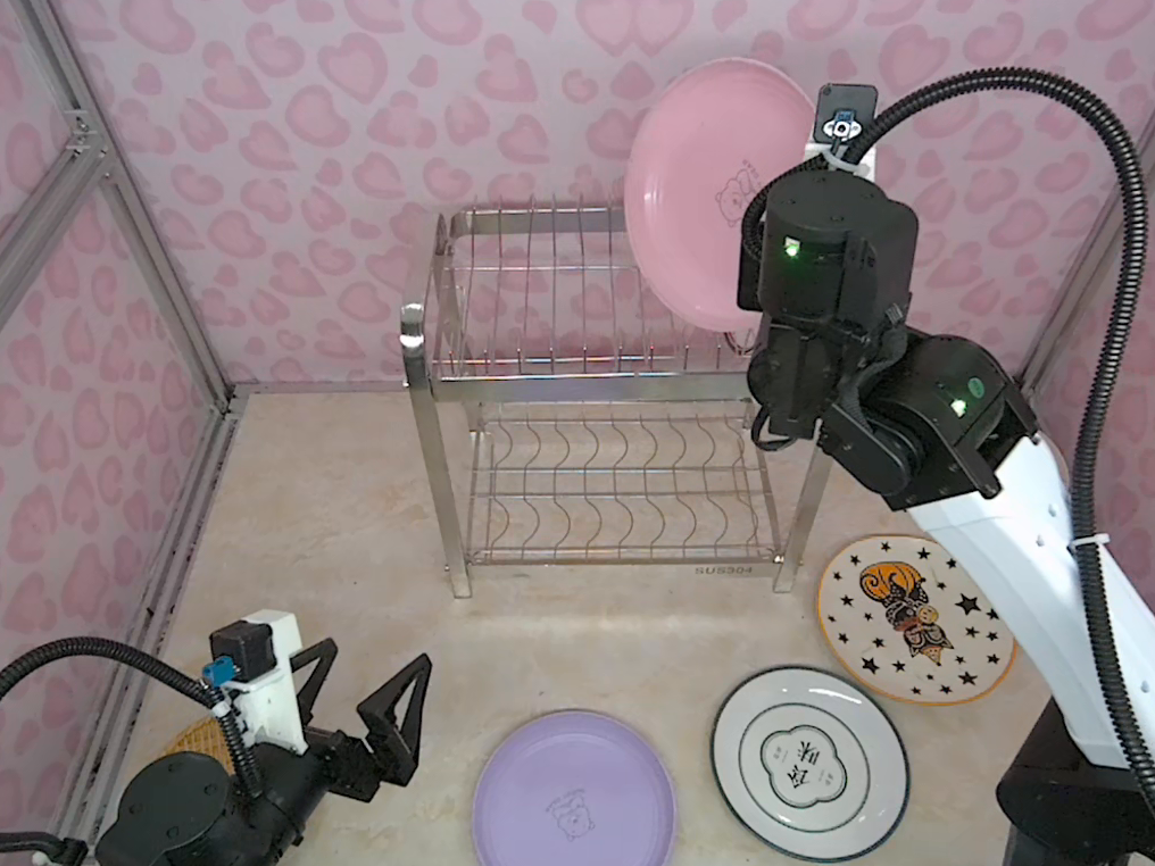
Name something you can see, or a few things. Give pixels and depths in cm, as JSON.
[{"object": "white plate dark rim", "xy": [805, 758], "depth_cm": 88.2}, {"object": "purple bear plate", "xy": [575, 813], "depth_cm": 84.7}]
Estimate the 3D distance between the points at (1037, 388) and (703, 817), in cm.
81.9
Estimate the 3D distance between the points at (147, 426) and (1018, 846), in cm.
104.4
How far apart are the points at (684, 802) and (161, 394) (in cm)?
83.9
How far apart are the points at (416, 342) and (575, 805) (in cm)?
48.3
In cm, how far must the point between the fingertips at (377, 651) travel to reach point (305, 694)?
6.6
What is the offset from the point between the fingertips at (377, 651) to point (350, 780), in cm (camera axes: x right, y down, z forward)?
0.2, 6.6, -8.6
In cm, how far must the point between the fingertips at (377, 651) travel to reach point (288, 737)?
11.1
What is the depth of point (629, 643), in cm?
97.4
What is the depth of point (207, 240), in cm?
107.8
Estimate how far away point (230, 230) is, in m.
1.064
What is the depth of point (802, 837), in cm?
82.0
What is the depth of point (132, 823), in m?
0.453
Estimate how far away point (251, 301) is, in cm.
115.2
